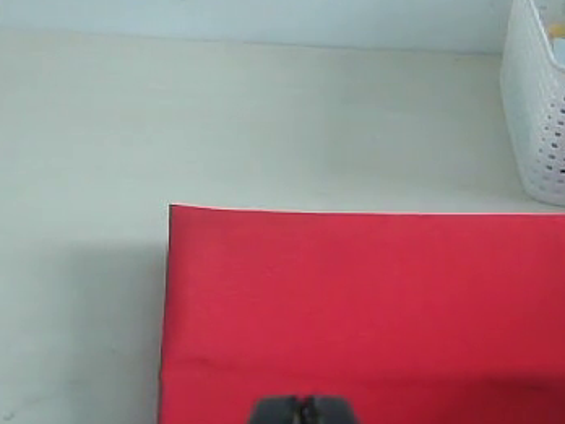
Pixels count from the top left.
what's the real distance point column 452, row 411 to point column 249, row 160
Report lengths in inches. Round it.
9 inches
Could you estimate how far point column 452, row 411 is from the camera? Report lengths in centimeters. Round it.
33 centimeters
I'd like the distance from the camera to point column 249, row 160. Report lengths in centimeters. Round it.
51 centimeters
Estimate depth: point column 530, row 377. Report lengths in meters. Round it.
0.35 meters
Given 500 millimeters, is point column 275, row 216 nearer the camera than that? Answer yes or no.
Yes
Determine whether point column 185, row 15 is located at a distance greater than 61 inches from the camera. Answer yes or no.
No
